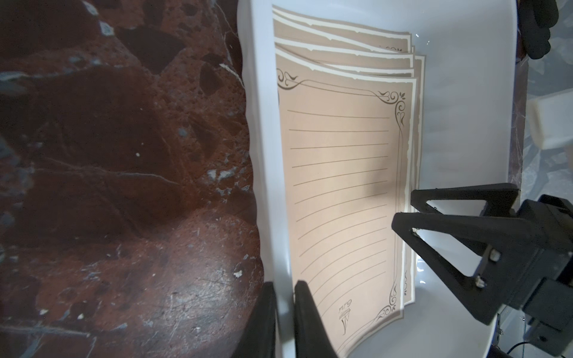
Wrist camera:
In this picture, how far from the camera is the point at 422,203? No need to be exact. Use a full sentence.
Relative to the camera, the point at 422,203 sits at a depth of 21 cm.
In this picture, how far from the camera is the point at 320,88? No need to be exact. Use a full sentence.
Relative to the camera, the point at 320,88 sits at a depth of 16 cm.
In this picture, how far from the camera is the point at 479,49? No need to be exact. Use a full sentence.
Relative to the camera, the point at 479,49 sits at a depth of 18 cm.
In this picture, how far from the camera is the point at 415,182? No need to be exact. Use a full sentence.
Relative to the camera, the point at 415,182 sits at a depth of 23 cm.
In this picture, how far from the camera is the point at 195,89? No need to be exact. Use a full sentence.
Relative to the camera, the point at 195,89 sits at a depth of 13 cm.
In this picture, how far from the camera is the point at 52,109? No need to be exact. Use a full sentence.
Relative to the camera, the point at 52,109 sits at a depth of 10 cm.
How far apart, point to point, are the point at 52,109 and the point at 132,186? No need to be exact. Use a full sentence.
Taking depth into account, the point at 52,109 and the point at 132,186 are 5 cm apart.
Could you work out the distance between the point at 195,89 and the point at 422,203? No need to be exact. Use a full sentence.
Measured in 3D, the distance from the point at 195,89 to the point at 422,203 is 23 cm.
